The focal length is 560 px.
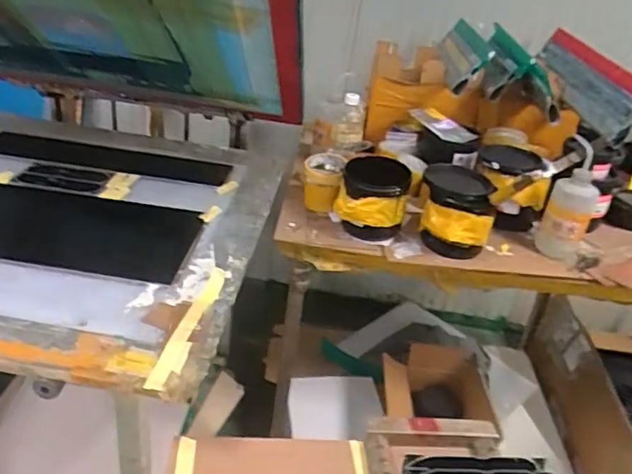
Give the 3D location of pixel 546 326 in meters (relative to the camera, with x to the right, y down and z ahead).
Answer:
(0.763, 0.292, 1.889)

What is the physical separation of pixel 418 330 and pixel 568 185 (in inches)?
37.87

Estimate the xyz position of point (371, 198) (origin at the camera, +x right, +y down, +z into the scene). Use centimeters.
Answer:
(9.6, -6.8, 97.9)

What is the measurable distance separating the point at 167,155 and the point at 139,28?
0.316 m

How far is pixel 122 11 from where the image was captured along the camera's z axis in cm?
88.7

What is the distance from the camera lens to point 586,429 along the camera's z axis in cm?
162.3

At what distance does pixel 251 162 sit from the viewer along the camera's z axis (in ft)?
3.979

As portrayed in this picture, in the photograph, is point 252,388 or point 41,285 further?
point 252,388

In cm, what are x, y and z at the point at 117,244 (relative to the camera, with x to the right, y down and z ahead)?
(-46.3, 1.7, 128.2)

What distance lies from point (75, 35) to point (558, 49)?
1163 mm

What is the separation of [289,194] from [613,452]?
1.073 m

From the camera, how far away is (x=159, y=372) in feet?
2.184

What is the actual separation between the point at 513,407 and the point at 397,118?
921 mm

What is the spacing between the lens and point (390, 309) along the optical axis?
210.7 cm

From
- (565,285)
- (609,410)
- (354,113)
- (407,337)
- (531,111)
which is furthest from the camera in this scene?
(407,337)

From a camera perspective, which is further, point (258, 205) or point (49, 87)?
point (49, 87)

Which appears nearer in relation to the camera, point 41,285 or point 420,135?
point 41,285

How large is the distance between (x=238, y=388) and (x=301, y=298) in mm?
378

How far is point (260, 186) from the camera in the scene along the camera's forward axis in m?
1.106

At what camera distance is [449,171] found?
104.7 cm

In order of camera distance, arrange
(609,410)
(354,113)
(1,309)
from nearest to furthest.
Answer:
(1,309) < (354,113) < (609,410)

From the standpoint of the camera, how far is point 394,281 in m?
2.121

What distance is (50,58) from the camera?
114.0cm
